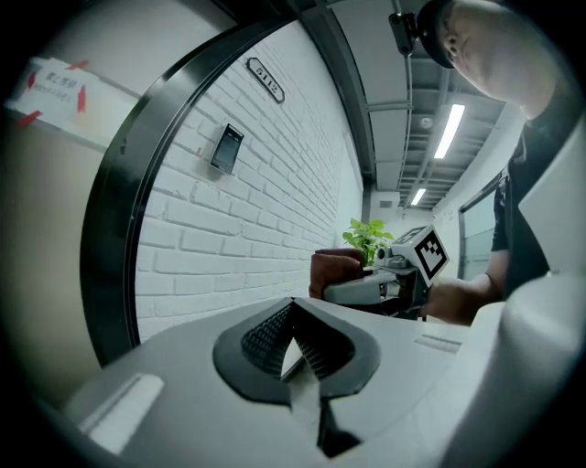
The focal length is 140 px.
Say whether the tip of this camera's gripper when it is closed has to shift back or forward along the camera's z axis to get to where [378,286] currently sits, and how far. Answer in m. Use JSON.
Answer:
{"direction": "forward", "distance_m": 0.042}

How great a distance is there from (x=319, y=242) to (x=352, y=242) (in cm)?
49.8

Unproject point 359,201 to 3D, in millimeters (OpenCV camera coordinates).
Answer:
(1531, -725, 2971)

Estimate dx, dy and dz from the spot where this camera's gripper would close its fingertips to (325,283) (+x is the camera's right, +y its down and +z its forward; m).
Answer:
(0.036, 0.015, 0.067)

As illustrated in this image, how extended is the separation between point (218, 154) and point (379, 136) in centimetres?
250.6

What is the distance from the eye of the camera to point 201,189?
13.22 inches

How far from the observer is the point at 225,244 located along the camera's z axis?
421 millimetres

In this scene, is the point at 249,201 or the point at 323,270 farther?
the point at 249,201

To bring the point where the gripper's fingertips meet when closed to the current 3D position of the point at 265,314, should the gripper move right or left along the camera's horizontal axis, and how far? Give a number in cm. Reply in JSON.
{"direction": "left", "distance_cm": 2.5}

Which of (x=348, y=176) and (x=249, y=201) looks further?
(x=348, y=176)

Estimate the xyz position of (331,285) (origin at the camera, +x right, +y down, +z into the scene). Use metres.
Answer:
(0.051, 0.070, 0.172)

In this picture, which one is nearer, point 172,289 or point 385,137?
point 172,289

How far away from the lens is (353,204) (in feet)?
7.616

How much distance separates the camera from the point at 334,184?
1298 millimetres

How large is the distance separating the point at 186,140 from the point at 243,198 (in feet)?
0.825

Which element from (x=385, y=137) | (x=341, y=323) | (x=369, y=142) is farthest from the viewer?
(x=369, y=142)

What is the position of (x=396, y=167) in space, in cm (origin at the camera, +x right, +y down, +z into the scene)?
(214.0, -134.8, 230.1)

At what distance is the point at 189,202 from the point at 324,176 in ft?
3.260

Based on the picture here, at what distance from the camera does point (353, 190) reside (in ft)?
7.524

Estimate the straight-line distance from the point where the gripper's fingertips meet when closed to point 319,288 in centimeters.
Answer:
7.9

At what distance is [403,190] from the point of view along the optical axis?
3.433m

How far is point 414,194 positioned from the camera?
10.902ft

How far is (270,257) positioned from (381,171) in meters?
3.226

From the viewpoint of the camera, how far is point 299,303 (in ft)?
0.320

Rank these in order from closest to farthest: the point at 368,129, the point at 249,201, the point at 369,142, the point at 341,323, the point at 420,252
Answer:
the point at 341,323 < the point at 420,252 < the point at 249,201 < the point at 368,129 < the point at 369,142

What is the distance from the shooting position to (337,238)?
1.539 m

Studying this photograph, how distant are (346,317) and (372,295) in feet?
0.339
